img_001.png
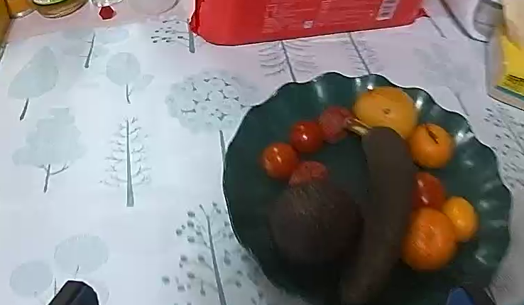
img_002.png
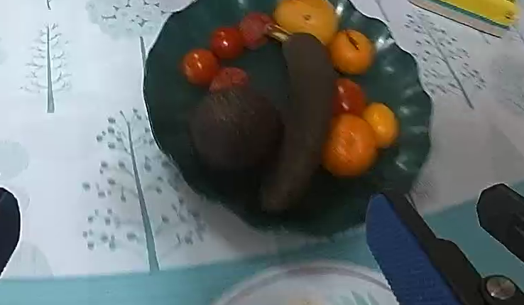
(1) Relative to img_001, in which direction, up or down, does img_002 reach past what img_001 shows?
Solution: down
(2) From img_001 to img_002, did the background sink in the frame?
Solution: no
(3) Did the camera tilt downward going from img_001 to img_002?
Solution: yes
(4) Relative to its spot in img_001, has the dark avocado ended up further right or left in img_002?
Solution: left
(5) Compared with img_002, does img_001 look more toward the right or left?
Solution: left
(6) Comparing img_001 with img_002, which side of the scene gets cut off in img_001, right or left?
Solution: right
